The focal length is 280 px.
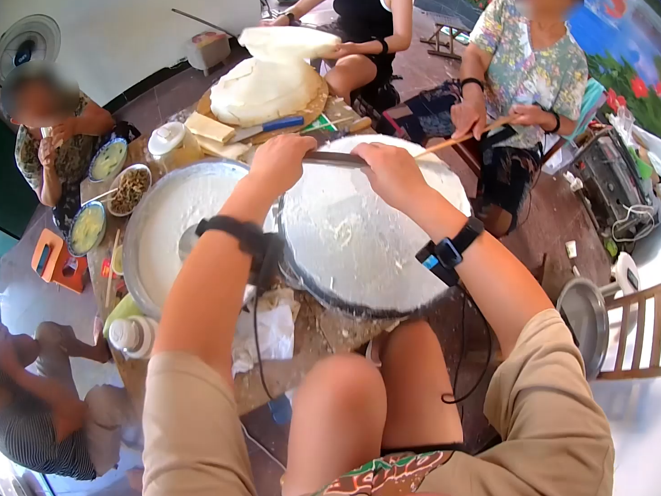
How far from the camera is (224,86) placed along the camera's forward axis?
756 millimetres

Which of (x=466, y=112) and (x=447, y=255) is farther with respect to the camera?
(x=466, y=112)

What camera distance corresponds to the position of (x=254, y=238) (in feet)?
0.975

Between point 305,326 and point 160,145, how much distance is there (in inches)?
21.50

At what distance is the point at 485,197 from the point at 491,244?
1.849ft

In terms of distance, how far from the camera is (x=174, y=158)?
0.581m

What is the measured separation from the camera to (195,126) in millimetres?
711

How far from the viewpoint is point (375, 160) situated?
352mm

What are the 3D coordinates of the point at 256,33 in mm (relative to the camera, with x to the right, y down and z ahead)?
(-244, -737, 719)

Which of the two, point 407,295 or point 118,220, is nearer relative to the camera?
point 407,295

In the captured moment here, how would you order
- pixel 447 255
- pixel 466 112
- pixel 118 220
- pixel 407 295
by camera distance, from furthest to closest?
1. pixel 118 220
2. pixel 466 112
3. pixel 407 295
4. pixel 447 255

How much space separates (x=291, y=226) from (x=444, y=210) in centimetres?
26.5

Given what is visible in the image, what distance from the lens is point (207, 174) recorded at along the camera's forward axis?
60.3 cm

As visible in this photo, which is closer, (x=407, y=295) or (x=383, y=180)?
(x=383, y=180)

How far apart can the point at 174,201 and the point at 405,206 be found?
531 mm

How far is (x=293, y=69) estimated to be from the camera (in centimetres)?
72.6

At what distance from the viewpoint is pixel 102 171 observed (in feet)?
2.140

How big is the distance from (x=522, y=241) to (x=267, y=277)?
125.7 centimetres

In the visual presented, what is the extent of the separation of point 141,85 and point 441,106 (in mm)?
2100

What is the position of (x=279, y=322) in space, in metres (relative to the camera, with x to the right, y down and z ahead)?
(-0.101, 0.147, 0.529)

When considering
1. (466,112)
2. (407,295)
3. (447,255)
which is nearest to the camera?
(447,255)

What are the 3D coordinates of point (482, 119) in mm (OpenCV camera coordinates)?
(344, -294, 513)

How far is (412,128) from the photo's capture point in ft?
2.642
